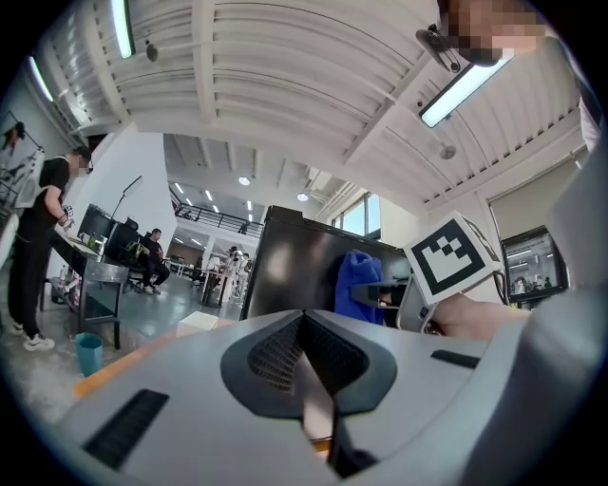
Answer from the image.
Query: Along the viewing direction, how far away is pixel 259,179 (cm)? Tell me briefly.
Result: In camera coordinates, pixel 259,179 has a depth of 633.7 centimetres.
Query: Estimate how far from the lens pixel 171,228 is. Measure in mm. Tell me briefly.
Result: The camera sees pixel 171,228 at a depth of 4140 millimetres.
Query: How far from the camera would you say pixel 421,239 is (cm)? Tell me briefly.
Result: The camera sees pixel 421,239 at a depth of 11.8 centimetres.
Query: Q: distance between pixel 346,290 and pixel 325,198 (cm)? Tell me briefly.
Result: Measured in 3D, the distance from pixel 346,290 to pixel 325,198 is 692.8 centimetres.
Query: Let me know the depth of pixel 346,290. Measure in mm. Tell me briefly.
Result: The z-distance from the camera to pixel 346,290 is 218 millimetres.
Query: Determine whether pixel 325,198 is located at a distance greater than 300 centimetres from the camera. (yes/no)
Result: yes
